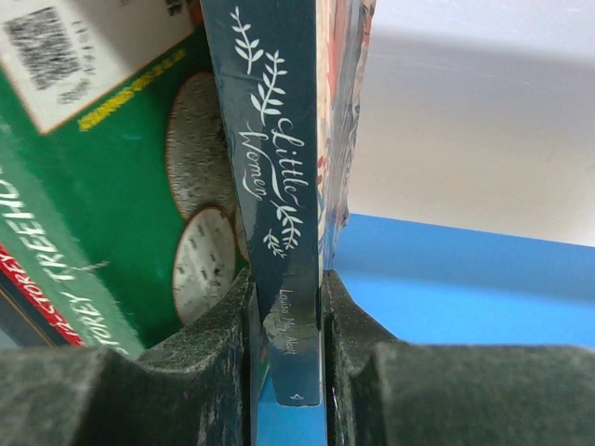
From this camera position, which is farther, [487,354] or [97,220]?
[97,220]

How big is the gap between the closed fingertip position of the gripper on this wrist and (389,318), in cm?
12.4

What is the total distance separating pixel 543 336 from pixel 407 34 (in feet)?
0.798

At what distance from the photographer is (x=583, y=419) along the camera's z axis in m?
0.030

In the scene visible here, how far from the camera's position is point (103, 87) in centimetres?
7.7

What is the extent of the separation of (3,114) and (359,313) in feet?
0.263

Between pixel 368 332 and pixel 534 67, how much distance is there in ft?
1.102

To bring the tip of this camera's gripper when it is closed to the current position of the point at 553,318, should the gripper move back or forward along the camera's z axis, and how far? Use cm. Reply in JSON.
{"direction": "forward", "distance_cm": 11.5}

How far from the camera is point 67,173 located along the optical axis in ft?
0.251

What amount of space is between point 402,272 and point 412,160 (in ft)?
0.501

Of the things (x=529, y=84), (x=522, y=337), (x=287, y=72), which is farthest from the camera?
(x=529, y=84)

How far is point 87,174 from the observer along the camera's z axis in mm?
80

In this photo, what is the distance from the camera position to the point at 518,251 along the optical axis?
1.016 ft

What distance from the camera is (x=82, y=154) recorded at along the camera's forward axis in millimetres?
78

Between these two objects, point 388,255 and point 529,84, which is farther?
point 529,84

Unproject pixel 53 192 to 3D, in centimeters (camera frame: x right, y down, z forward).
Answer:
(-4.6, -0.6, 7.7)

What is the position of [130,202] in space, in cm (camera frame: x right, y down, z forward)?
(-3.7, -0.5, 9.1)

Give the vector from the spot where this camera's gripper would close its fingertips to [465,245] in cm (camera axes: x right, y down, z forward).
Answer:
(13.2, -0.2, 15.8)

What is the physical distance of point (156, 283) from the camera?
0.107 metres

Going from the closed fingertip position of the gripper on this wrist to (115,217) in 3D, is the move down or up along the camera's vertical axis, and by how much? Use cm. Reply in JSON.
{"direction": "up", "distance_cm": 2.0}

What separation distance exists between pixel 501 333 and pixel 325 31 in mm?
240

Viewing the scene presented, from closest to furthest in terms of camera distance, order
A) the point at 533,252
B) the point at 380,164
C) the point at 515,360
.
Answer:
1. the point at 515,360
2. the point at 533,252
3. the point at 380,164

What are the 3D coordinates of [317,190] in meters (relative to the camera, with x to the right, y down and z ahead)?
(0.005, -0.007, 0.093)

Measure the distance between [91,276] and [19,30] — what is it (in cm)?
5.1

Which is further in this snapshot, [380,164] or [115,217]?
[380,164]

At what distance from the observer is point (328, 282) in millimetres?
121

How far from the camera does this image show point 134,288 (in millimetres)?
101
